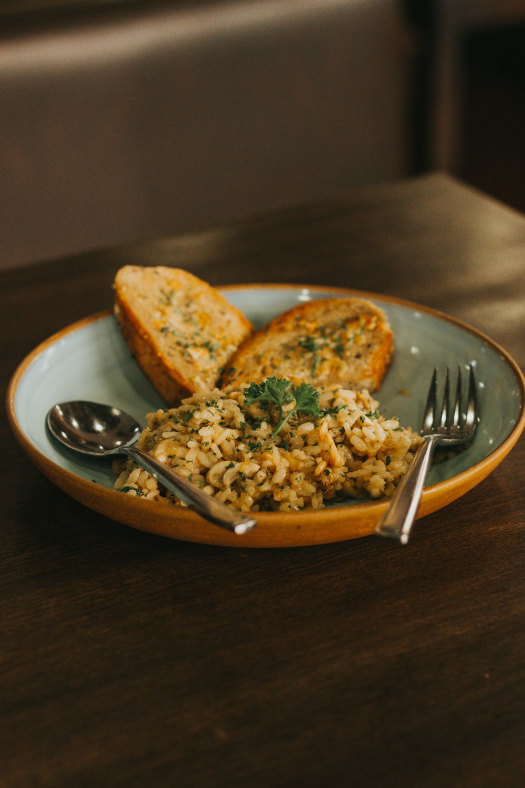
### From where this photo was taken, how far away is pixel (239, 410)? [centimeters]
63.7 cm

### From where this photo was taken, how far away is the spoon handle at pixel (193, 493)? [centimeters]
56.1 cm

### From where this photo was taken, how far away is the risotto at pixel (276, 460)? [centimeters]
59.2 cm

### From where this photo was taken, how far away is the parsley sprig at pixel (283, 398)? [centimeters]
62.9 cm

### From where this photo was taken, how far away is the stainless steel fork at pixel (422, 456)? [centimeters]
60.4 cm

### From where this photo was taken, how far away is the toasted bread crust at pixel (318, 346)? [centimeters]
77.0 cm

